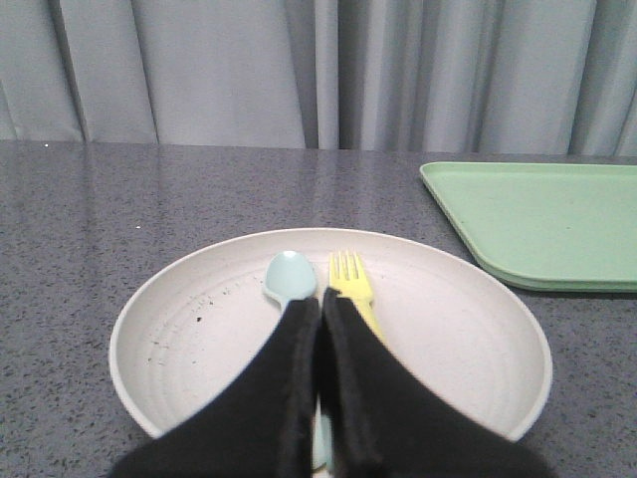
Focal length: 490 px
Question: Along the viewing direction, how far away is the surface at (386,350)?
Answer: around 92 millimeters

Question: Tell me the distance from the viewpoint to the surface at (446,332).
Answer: around 271 millimeters

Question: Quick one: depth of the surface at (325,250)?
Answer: around 331 millimeters

